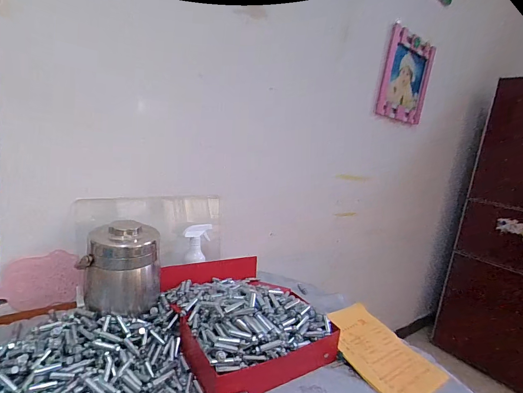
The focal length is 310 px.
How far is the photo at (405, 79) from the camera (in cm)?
135.2
